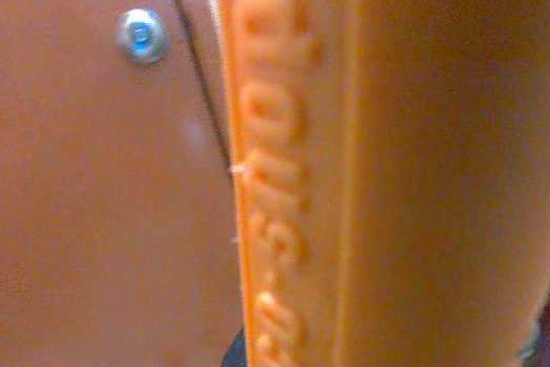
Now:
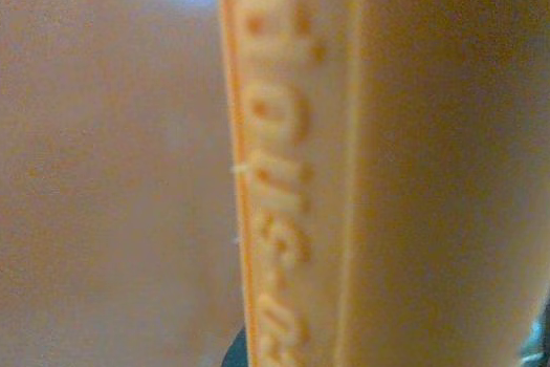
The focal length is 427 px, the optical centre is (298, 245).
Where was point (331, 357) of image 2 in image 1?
moved
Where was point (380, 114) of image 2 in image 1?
moved
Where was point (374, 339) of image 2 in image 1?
moved
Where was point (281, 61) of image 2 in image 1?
moved
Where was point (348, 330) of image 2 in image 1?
moved
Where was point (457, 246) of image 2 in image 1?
moved
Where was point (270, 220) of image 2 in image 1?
moved
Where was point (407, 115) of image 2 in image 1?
moved
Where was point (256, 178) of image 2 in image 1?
moved
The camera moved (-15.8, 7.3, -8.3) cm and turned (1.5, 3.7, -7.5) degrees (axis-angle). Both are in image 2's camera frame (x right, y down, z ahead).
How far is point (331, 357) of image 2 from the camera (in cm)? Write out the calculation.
Same point in image 1: it moved, so can't triangulate
Estimated depth ≈ 6.0 cm
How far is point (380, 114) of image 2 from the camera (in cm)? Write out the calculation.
Same point in image 1: it moved, so can't triangulate
Estimated depth ≈ 4.6 cm
